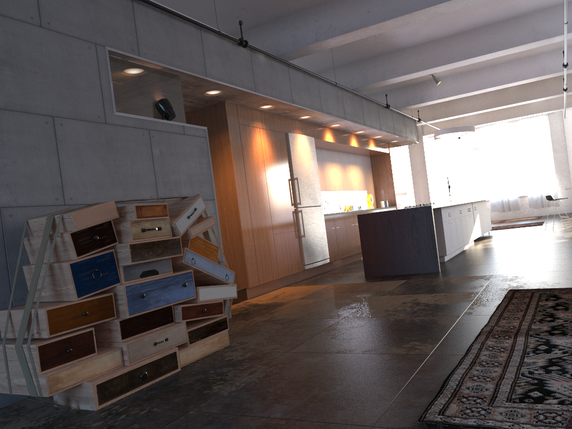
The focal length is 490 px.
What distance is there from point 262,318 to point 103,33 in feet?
10.3

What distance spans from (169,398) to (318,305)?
277 cm

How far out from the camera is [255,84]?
6513 mm

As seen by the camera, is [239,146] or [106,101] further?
[239,146]

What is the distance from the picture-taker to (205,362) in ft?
12.3

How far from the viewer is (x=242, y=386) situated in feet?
10.1

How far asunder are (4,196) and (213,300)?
1.71m

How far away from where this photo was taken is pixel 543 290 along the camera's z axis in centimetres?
478

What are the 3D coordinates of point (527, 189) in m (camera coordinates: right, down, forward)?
(8.37, -1.35, 18.78)

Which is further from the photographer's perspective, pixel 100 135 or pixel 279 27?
pixel 279 27

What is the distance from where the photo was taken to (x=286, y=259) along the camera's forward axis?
770 cm

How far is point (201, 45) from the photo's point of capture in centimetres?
559

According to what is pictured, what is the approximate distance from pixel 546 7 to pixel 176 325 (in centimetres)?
798

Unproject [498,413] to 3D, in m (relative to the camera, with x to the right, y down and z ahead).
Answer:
(0.84, 0.82, 2.17)

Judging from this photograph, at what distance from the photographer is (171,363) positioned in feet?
11.7

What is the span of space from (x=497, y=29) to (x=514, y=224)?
28.3ft

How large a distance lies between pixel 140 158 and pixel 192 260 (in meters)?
1.26

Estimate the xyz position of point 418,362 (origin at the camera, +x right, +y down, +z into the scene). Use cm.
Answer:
(70, 86, 311)

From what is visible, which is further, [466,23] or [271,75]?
[466,23]

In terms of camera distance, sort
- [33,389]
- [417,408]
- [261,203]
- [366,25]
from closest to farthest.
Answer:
[417,408], [33,389], [366,25], [261,203]

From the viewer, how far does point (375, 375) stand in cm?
296

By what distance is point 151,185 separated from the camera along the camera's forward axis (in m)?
4.68

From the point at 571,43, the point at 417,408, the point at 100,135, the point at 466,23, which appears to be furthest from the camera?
the point at 571,43
